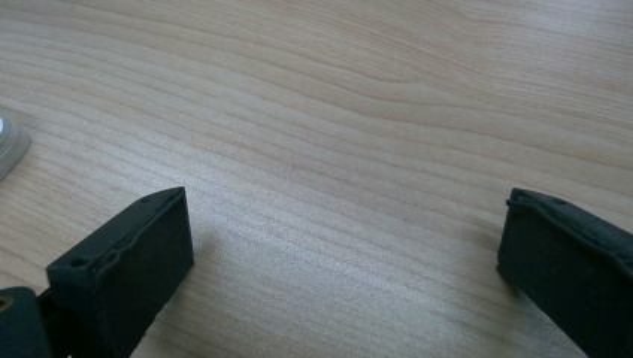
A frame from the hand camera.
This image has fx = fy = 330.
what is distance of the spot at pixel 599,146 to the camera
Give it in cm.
11.3 centimeters
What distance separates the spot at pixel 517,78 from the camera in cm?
12.7 centimeters
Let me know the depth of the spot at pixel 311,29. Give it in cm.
14.1 centimeters
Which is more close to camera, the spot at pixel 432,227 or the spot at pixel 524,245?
the spot at pixel 524,245
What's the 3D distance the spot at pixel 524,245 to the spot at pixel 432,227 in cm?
2.8 centimeters
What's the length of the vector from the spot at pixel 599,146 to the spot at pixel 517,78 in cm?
3.8 centimeters
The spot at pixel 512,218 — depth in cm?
7.8 centimeters
